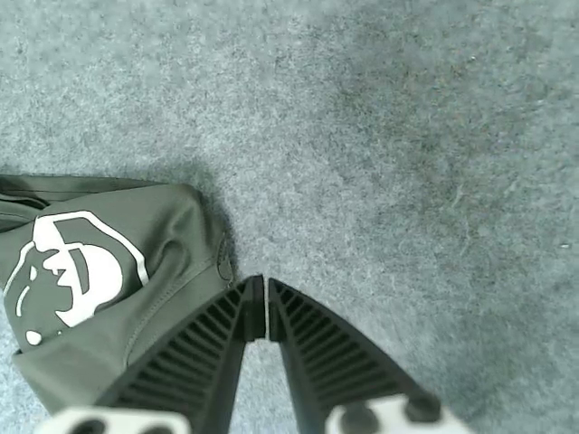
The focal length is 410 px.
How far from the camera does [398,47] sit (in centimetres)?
25.9

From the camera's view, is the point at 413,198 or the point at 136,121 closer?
the point at 413,198

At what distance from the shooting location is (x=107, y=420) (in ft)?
0.237

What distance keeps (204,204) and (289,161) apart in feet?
0.210

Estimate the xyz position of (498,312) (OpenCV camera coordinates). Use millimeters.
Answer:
(132, 59, 256)

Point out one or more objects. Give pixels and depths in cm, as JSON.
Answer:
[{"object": "olive shirt", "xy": [100, 272], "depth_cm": 25.3}]

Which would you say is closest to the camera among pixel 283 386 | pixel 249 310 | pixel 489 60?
pixel 249 310

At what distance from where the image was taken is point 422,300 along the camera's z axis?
0.263 metres

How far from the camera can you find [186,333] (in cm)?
10.2

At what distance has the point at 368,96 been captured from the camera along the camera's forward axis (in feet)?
0.863

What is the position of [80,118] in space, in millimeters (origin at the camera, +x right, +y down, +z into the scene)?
(-149, -71, 295)

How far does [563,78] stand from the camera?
24.5cm

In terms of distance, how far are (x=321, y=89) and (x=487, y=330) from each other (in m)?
0.187

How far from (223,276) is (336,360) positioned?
0.180 metres

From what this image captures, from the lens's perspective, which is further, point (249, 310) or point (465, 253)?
point (465, 253)

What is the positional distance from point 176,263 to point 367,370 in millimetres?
199

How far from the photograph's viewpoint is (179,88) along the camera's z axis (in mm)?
282

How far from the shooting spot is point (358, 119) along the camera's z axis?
0.868ft
